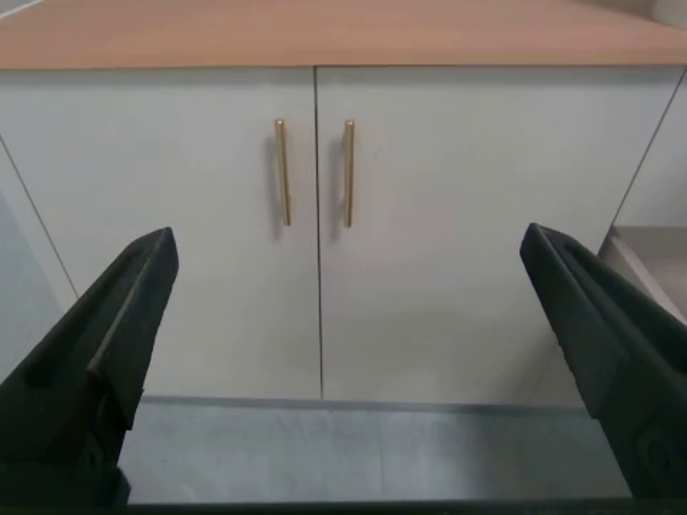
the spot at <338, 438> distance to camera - 38.6 in.
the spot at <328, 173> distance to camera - 23.7 in.
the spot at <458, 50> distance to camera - 19.5 in.
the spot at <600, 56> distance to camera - 19.7 in.
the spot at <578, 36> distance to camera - 21.2 in.
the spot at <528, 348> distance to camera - 32.9 in.
